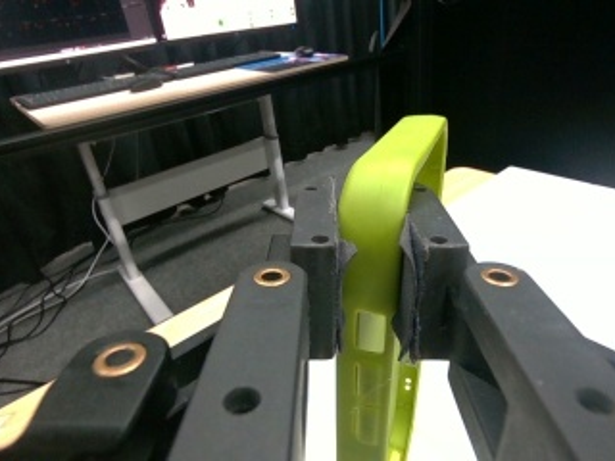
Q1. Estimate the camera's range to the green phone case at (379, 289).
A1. Seen from the camera, the green phone case at (379, 289) lies at a depth of 9.8 cm.

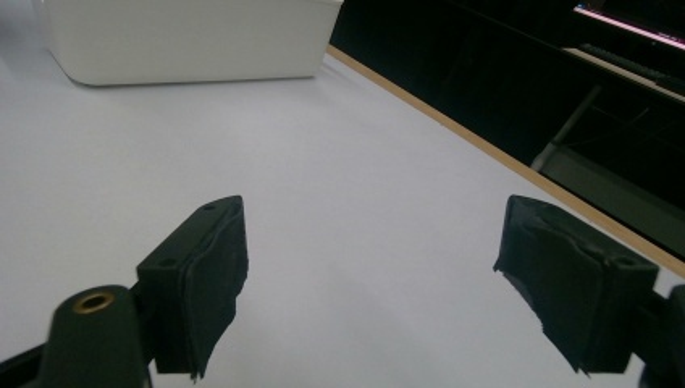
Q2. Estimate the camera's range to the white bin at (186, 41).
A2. Seen from the camera, the white bin at (186, 41) lies at a depth of 30.4 cm.

